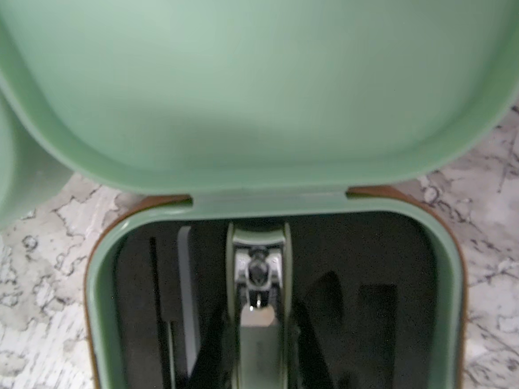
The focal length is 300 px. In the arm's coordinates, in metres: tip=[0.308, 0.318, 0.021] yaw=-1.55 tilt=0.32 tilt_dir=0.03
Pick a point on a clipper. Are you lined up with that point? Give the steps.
Clipper: pixel (261, 354)
Going straight down, the gripper lands at: (261, 327)
Gap right in the picture: about 0.000 m
Gap up in the picture: about -0.001 m
Picture right, in the arm's axes = (cos(yaw), sin(yaw)) = (cos(-1.55), sin(-1.55)) = (0.021, -1.000)
Picture up, in the arm's axes = (-sin(yaw), cos(yaw)) = (1.000, 0.021)
Move = gap right * picture right + gap up * picture up = 0.000 * (0.021, -1.000) + (-0.001) * (1.000, 0.021) = (-0.001, 0.000) m
Goal = tip + move = (0.308, 0.318) + (-0.001, 0.000) = (0.307, 0.318) m
Length of the move = sqrt((-0.001)^2 + 0.000^2) = 0.001 m
Lined up (within 0.02 m)? 0.001 < 0.02, so yes
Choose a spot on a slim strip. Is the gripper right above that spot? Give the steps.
Slim strip: pixel (186, 289)
Going straight down, the gripper lands at: (261, 327)
Gap right in the picture: about -0.025 m
Gap up in the picture: about 0.012 m
Picture right, in the arm's axes = (cos(yaw), sin(yaw)) = (cos(-1.55), sin(-1.55)) = (0.021, -1.000)
Picture up, in the arm's axes = (-sin(yaw), cos(yaw)) = (1.000, 0.021)
Move = gap right * picture right + gap up * picture up = -0.025 * (0.021, -1.000) + 0.012 * (1.000, 0.021) = (0.011, 0.025) m
Goal = tip + move = (0.308, 0.318) + (0.011, 0.025) = (0.319, 0.343) m
Length of the move = sqrt(0.011^2 + 0.025^2) = 0.027 m
Lined up (within 0.02 m)? 0.027 >= 0.02, so no
